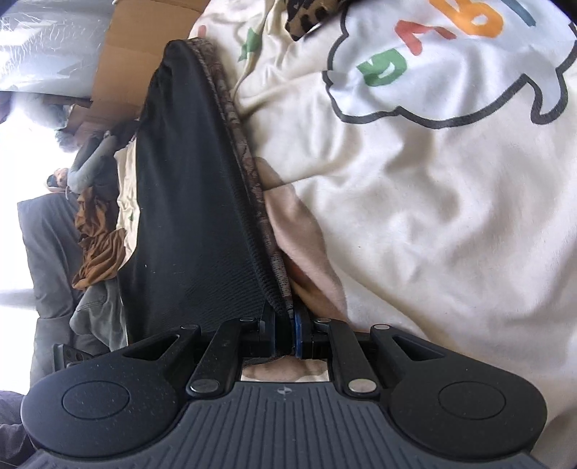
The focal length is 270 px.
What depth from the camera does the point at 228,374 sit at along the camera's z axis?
6.0cm

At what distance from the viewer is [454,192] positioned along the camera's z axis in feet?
0.301

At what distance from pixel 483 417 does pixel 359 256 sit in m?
0.096

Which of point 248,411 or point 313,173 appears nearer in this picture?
point 248,411

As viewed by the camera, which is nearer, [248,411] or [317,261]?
[248,411]

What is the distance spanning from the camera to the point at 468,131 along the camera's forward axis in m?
0.086

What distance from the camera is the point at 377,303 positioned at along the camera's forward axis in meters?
0.113

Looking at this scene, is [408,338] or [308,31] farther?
[308,31]

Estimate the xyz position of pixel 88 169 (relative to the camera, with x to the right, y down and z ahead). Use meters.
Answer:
(-0.696, -0.262, 0.727)

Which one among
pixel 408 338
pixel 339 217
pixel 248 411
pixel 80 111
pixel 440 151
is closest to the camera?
pixel 248 411

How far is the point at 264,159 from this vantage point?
0.611ft

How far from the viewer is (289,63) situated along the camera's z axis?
169mm

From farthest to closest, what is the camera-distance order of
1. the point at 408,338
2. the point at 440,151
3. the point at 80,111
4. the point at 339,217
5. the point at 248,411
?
the point at 80,111 → the point at 339,217 → the point at 440,151 → the point at 408,338 → the point at 248,411

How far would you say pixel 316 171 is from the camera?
0.151 meters

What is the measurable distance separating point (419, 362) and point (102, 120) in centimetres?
115.4

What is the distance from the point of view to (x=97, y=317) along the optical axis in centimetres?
66.9

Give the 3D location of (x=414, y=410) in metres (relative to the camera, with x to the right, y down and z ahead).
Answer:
(0.027, 0.035, 0.044)

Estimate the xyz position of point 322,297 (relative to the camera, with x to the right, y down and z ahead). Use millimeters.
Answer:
(19, 27, 132)

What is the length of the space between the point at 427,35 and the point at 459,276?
0.126 metres

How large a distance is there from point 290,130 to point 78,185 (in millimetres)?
962

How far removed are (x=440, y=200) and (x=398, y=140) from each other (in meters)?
0.033

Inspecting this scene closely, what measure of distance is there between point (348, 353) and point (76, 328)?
94.4cm

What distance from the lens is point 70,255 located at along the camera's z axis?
2.594 ft
